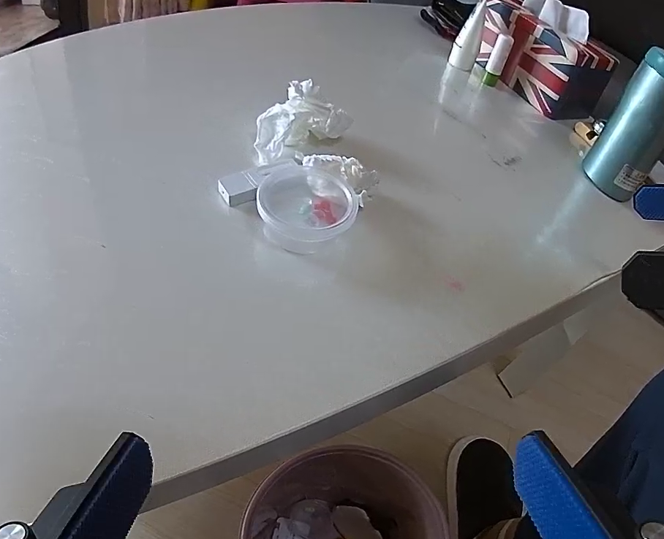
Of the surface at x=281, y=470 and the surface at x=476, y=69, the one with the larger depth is the surface at x=476, y=69.
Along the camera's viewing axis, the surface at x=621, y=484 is 10.4 in out.
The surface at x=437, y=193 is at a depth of 13.1 in.
